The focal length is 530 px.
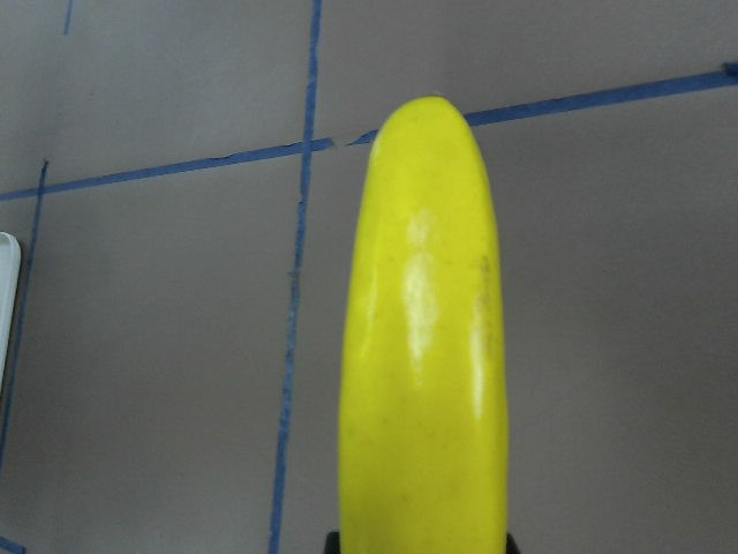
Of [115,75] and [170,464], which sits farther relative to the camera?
[115,75]

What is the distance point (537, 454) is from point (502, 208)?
0.524ft

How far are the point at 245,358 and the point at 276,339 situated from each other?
0.036 meters

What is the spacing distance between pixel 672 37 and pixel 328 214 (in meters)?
0.264

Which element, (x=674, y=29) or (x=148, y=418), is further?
(x=148, y=418)

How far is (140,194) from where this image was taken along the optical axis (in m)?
0.564

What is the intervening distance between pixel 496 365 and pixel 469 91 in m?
0.317

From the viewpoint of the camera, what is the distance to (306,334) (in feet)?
1.403

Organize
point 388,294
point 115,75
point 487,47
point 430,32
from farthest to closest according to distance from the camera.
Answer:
1. point 115,75
2. point 430,32
3. point 487,47
4. point 388,294

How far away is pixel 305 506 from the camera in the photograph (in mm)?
403

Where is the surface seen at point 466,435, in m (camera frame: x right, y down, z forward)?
(0.019, 0.032, 0.108)

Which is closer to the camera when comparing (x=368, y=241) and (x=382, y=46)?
(x=368, y=241)

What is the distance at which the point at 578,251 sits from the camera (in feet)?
1.096

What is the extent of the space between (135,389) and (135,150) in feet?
0.841

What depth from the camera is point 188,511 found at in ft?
1.510

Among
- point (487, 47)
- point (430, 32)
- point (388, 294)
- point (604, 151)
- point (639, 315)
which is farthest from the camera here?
point (430, 32)

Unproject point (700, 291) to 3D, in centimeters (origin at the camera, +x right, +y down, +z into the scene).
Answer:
(18.5, 0.9, 29.8)

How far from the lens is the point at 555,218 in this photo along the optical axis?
0.344 m

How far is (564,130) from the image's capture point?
350 mm

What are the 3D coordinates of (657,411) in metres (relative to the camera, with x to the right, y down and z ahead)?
(0.161, 0.076, 0.299)

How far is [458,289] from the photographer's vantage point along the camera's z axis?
117mm

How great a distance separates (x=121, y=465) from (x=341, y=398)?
47.7 centimetres

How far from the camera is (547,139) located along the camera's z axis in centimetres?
35.5
